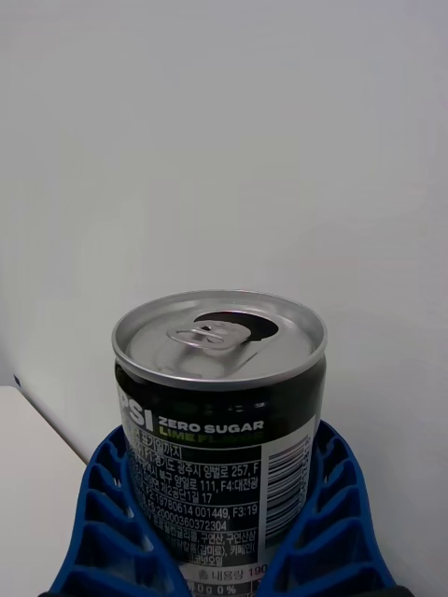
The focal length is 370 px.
How far off is the point at x=86, y=287 from whoever took this picture?
1: 223 cm
2: 65 cm
3: 120 cm
4: 35 cm
Answer:
4
Estimate the real-world distance between the point at x=266, y=69 and the point at x=384, y=472.
1: 9 cm
2: 20 cm
Answer:
2
Estimate the distance between the camera and the point at x=162, y=223.
1: 24 cm
2: 41 cm
Answer:
1
how far away is the point at x=266, y=69 from the camera in this shot
1: 16 cm
2: 41 cm
3: 26 cm
4: 65 cm
Answer:
1
Next, the distance between the point at x=162, y=223 and the point at x=31, y=126.
1: 37 cm
2: 5 cm
3: 10 cm
4: 19 cm
Answer:
4
the depth at the point at x=384, y=472?
1: 19 cm
2: 13 cm
Answer:
1
What's the distance to the point at x=31, y=126 from the camera position?
1: 33 cm
2: 48 cm
Answer:
1
What distance separates the point at x=150, y=269 from the camera?
1: 123 cm
2: 57 cm
3: 27 cm
4: 13 cm
Answer:
3
